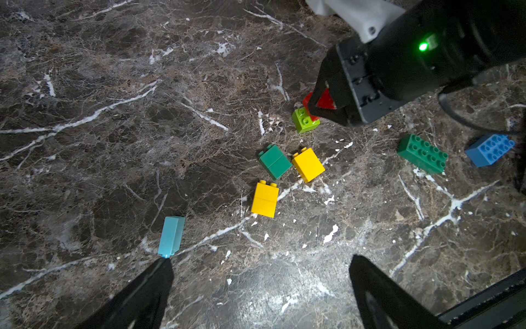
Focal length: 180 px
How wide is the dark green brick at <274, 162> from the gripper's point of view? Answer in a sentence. In reality, the dark green brick at <274, 162> is 3.4 centimeters wide.
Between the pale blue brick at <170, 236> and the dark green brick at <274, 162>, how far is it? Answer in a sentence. distance from the dark green brick at <274, 162> to the pale blue brick at <170, 236> is roughly 15.8 centimeters
